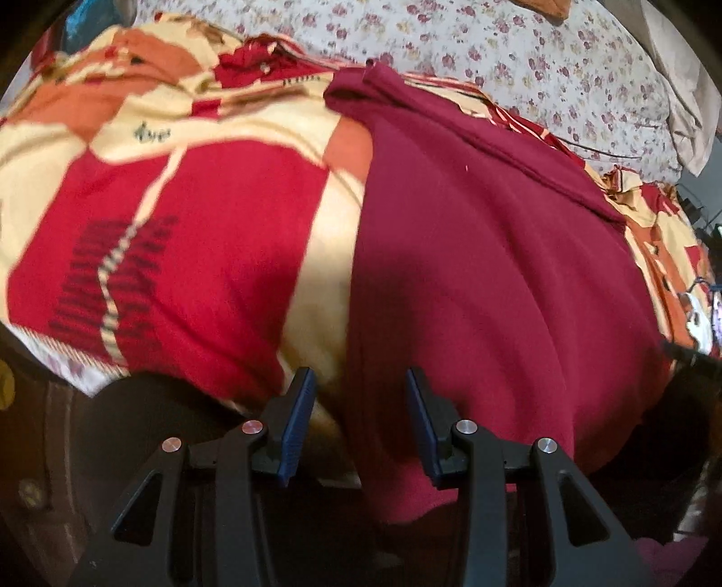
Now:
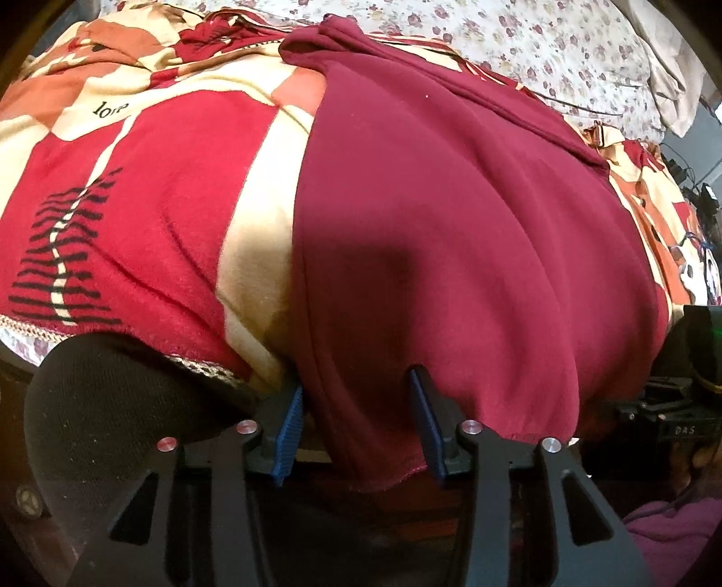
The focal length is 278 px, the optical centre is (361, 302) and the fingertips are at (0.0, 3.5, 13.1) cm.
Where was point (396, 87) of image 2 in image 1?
[436, 153]
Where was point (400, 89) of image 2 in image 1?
[441, 157]
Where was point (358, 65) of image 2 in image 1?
[401, 124]
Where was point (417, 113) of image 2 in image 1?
[456, 186]
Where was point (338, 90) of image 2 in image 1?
[385, 154]
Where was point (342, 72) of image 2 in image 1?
[387, 132]
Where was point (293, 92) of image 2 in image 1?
[342, 152]
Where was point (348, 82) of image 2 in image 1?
[393, 145]
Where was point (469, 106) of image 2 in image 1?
[499, 168]
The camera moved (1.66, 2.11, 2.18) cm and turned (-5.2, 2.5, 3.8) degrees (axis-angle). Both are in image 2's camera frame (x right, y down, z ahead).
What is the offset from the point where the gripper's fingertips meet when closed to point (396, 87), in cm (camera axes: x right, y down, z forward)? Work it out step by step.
Same point in image 1: (436, 153)
Lens distortion: too large to triangulate
Depth ≈ 15.2 cm
Right of the camera ≈ 2.5 cm
Down from the camera ≈ -15.2 cm
Offset = (right, down, depth) − fingertips = (2.5, -15.2, 15.2) − (0.0, 3.5, 13.1) = (2.5, -18.7, 2.1) cm
Would the fingertips close on that exact spot? no
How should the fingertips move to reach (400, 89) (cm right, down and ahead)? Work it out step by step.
Same point in image 1: (441, 157)
Lens distortion: too large to triangulate
Depth ≈ 15.0 cm
Right of the camera ≈ 2.7 cm
Down from the camera ≈ -14.8 cm
Offset = (right, down, depth) − fingertips = (2.7, -14.8, 15.0) − (0.0, 3.5, 13.1) = (2.7, -18.3, 1.9) cm
Would the fingertips close on that exact spot? no
